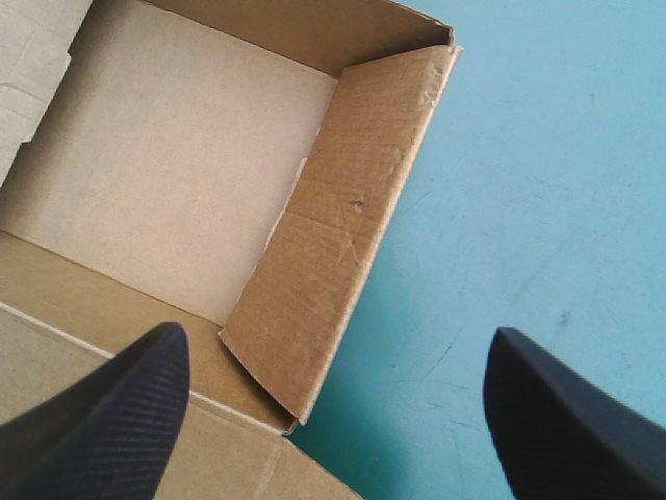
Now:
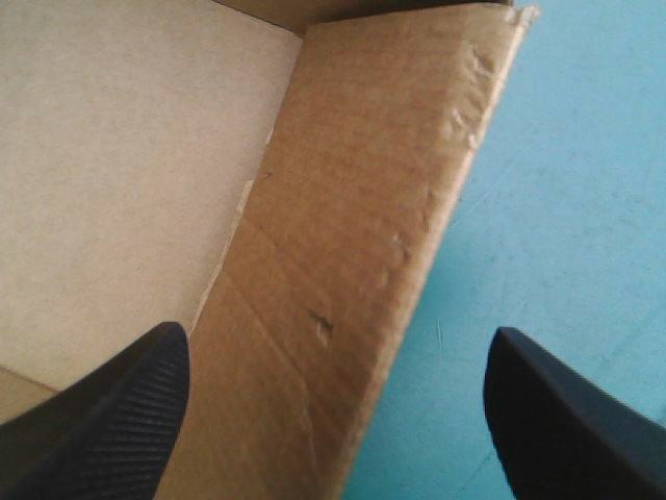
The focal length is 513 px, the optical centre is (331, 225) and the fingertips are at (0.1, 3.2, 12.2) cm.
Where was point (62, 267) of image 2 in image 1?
[171, 217]
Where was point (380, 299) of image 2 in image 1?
[390, 178]
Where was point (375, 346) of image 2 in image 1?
[387, 198]
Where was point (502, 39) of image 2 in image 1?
[446, 59]
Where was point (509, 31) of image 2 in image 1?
[449, 56]
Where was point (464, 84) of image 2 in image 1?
[430, 80]
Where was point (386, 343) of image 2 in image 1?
[393, 195]
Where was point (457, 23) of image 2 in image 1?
[426, 55]
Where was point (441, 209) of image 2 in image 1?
[419, 133]
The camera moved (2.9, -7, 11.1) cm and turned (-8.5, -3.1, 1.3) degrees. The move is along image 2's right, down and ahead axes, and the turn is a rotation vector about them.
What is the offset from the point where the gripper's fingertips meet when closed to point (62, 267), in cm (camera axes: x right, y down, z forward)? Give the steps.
In image 1: (171, 217)
Lens distortion: small
Corrected for the turn = (171, 217) rotated by (8.5, 3.1, -1.3) degrees = (198, 144)
Parallax in x = 198 - 62 = 136 px
Pixels from centre = 198 - 331 = -133 px
Depth = (focal length * move right - pixels from centre * move ahead) / parallax = (513 * 2.9 - (-133) * 11.1) / 136 = (1487.7 - (-1476.3)) / 136 = 2964 / 136 = 21.8 cm
Right of the camera: about -11.3 cm
Down from the camera: about 1.7 cm
Offset = (right, down, depth) - fingertips = (-11.3, 1.7, 21.8) - (0.1, 3.2, 12.2) = (-11.4, -1.5, 9.6) cm
Would closing now pinch that exact spot? no
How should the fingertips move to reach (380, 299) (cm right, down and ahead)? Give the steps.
In image 1: (390, 178)
Lens distortion: small
Corrected for the turn = (390, 178) rotated by (8.5, 3.1, -1.3) degrees = (418, 97)
Parallax in y = 97 - 299 = -202 px
Pixels from centre = 97 - 225 = -128 px
Depth = (focal length * move down - pixels from centre * move ahead) / parallax = (513 * (-7) - (-128) * 11.1) / (-202) = (-3591 - (-1420.8)) / (-202) = -2170.2 / (-202) = 10.7 cm
Right of the camera = (x - centre x) * depth / focal length = (380 - 331) * 10.7 / 513 = 1.0 cm
Down from the camera = (y - centre y) * depth / focal length = (299 - 225) * 10.7 / 513 = 1.5 cm
Offset = (right, down, depth) - fingertips = (1.0, 1.5, 10.7) - (0.1, 3.2, 12.2) = (0.9, -1.7, -1.5) cm
Would closing now pinch that exact spot? no
